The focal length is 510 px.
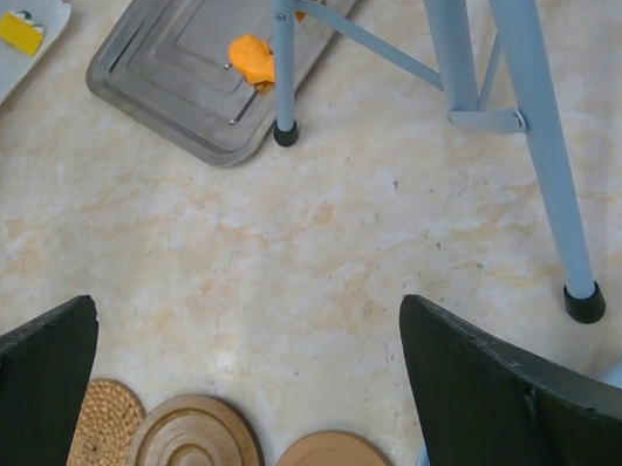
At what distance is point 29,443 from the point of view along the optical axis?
3.82 inches

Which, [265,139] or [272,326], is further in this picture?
[265,139]

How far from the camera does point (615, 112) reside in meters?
0.34

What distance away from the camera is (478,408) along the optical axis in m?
0.10

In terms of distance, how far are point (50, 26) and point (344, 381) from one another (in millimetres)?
541

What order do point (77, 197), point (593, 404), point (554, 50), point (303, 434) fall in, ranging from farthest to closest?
point (77, 197) → point (554, 50) → point (303, 434) → point (593, 404)

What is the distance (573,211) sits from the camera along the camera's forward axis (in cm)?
24.4

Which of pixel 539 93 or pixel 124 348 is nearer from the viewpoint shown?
pixel 539 93

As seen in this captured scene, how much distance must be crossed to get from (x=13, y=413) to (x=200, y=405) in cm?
29.1

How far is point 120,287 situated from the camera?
1.443 feet

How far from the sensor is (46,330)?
0.348ft

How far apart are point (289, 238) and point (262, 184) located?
0.183 feet

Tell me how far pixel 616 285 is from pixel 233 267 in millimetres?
258

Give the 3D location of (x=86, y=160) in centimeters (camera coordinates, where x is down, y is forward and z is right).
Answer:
(-7.5, 50.8, -23.6)

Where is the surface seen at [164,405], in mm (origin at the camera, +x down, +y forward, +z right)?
(132, 377, -113)

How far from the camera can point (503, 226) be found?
0.34 meters

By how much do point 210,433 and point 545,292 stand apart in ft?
0.80

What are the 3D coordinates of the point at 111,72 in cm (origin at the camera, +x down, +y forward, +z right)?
(-17.6, 53.3, -21.8)

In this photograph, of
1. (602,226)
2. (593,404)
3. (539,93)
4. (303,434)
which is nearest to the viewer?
(593,404)

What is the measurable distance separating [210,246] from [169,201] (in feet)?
0.22

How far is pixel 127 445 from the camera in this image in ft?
1.26

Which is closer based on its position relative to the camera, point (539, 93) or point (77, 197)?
point (539, 93)

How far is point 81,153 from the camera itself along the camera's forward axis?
1.684 ft
